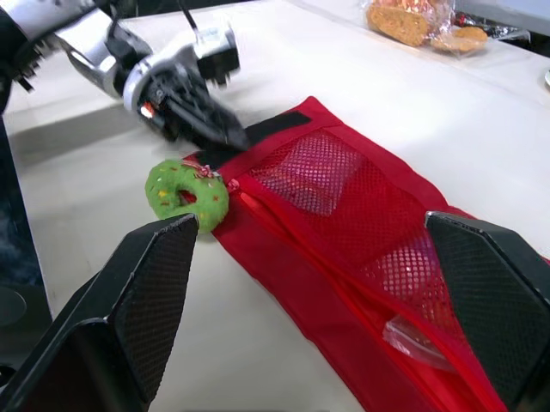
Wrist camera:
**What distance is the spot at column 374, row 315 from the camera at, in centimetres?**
That's 21.3 centimetres.

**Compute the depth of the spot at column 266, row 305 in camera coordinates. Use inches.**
About 8.5 inches from the camera.

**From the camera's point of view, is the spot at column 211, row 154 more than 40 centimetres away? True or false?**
false

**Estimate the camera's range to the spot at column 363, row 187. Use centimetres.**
The spot at column 363, row 187 sits about 28.4 centimetres away.

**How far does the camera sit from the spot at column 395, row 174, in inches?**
11.6 inches.

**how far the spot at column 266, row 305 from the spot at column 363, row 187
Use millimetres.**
Around 132 millimetres, point to point.

